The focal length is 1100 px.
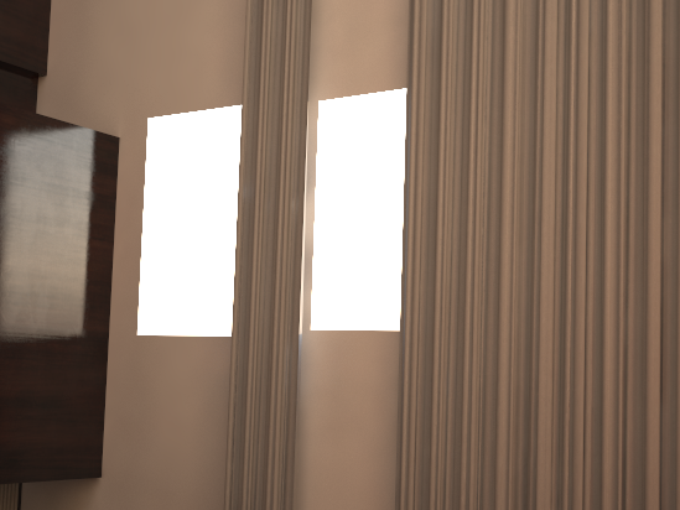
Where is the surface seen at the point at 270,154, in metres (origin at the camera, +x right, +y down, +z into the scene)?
(-0.33, -0.47, 5.16)

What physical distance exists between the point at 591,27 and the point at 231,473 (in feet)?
8.16

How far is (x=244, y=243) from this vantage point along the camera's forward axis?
5168mm

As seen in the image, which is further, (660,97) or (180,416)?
(180,416)

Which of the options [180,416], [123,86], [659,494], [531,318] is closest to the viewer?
[659,494]

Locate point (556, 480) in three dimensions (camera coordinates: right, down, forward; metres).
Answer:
(0.82, 0.86, 4.27)

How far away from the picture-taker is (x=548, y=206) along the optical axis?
172 inches

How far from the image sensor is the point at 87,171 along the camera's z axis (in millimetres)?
5538

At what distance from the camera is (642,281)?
4186 mm

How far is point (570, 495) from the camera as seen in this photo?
4.21 m

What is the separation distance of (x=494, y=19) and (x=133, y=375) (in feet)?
8.14

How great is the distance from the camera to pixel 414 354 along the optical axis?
15.0ft

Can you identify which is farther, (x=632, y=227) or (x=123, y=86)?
(x=123, y=86)

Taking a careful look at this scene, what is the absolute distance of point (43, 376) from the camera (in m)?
5.23

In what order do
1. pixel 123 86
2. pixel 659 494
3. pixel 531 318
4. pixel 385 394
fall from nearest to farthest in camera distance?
pixel 659 494
pixel 531 318
pixel 385 394
pixel 123 86

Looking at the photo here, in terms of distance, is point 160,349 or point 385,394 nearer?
point 385,394

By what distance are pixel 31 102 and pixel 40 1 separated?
566mm

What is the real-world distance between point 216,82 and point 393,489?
2.18 meters

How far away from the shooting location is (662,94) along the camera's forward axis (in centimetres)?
424

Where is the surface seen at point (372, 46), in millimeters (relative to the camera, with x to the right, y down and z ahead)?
(141, -937, 4989)

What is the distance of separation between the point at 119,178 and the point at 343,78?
4.63ft

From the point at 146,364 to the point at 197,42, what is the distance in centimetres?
165

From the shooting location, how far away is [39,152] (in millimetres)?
5256
